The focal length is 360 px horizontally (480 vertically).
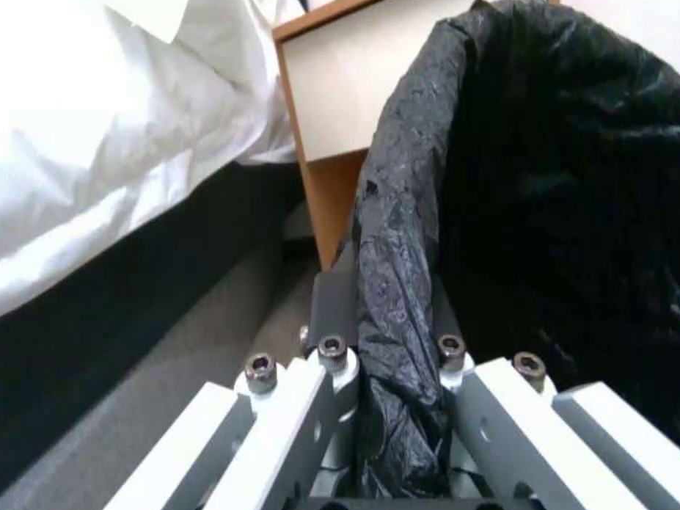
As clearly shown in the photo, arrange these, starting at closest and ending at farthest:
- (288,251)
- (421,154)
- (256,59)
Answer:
(421,154) → (256,59) → (288,251)

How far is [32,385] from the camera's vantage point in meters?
0.329

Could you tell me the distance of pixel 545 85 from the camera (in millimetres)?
189

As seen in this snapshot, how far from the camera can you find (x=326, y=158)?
0.612 metres

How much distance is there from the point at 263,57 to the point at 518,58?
0.351 metres

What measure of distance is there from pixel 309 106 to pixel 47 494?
1.586 feet

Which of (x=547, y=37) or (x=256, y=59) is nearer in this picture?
(x=547, y=37)

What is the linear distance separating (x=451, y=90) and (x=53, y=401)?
1.358 ft

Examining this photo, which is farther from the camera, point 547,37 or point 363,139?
point 363,139

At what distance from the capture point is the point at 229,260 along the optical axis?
604mm

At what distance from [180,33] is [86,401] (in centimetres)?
32.1

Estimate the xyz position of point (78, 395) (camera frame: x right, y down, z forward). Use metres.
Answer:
(-0.274, 0.110, 0.372)

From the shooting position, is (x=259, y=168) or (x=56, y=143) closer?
(x=56, y=143)

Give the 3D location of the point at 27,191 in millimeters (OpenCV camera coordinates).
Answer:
(-252, -38, 286)

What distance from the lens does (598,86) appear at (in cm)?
18.6

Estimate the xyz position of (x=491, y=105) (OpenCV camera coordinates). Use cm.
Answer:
(8.0, -6.0, 19.1)

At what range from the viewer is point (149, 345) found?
0.458m

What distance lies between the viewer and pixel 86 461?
377mm

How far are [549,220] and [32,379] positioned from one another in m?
0.439

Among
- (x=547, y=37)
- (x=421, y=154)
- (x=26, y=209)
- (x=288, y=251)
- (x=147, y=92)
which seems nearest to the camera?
(x=421, y=154)

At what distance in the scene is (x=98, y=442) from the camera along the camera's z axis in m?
0.392

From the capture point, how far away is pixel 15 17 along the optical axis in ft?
0.973

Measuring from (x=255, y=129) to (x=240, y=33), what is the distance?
103 mm
